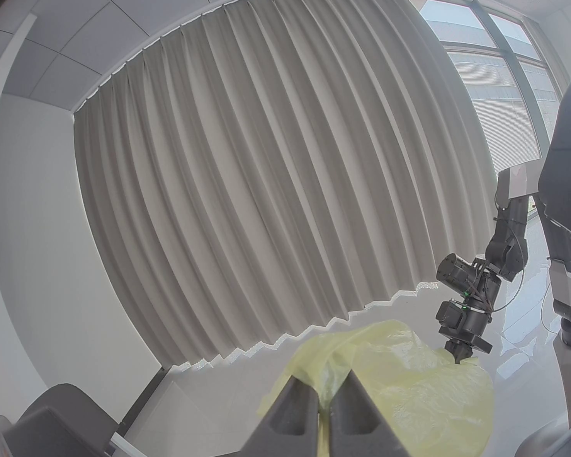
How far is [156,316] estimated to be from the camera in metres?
1.542

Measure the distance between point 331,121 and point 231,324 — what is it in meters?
1.650

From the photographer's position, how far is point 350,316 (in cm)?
140.0

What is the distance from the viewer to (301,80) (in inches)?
49.30

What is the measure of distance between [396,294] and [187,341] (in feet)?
6.027

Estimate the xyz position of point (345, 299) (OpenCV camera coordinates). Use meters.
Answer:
(0.447, 0.534, 1.410)

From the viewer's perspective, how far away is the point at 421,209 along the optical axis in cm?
121.4

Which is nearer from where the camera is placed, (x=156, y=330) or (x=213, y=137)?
(x=213, y=137)

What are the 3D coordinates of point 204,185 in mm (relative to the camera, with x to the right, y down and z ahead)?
(-568, -302, 1373)

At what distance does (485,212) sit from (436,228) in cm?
50.5

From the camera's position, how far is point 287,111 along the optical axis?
4.183ft

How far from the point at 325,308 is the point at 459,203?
1.342 metres

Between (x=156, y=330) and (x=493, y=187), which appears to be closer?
(x=493, y=187)

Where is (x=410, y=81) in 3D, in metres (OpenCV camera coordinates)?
(0.900, -1.169, 1.170)

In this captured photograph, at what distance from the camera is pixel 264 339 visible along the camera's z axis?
1.466m

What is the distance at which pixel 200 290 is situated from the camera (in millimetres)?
1507

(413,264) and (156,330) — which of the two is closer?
(413,264)

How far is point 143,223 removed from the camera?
1.452 metres

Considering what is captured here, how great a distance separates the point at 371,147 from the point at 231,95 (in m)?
1.031

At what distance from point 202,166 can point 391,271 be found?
1.582 m

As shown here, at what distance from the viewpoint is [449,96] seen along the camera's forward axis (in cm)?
108.0
